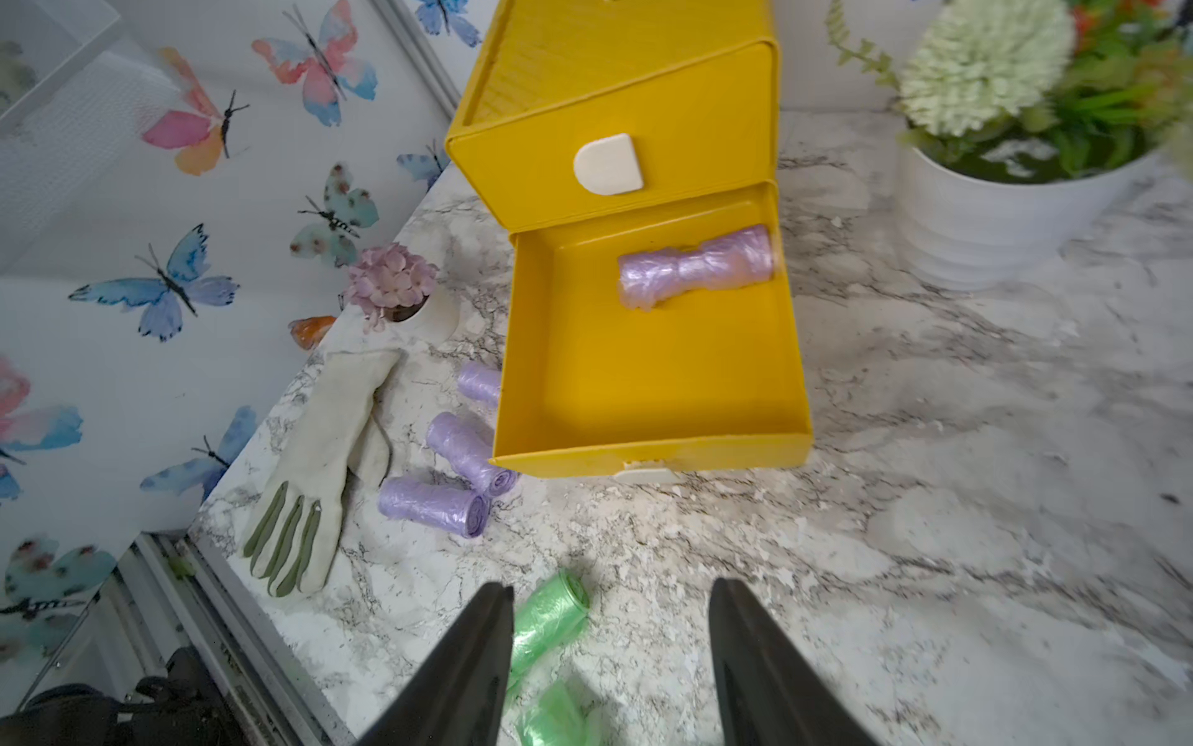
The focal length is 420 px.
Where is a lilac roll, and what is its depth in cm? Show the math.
Pixel: (731, 262)
Edge pixels: (619, 286), (771, 251)
Apparent size = √((771 − 619)² + (286 − 251)²) = 156 px
True size ≈ 10.3 cm
Depth = focal length × true size / apparent size = 420 × 10.3 / 156 = 27.7 cm
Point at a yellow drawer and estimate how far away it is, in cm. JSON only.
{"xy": [656, 71], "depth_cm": 20.4}
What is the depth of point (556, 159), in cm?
24.8
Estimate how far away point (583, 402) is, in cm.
30.8
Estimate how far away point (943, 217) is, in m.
0.274
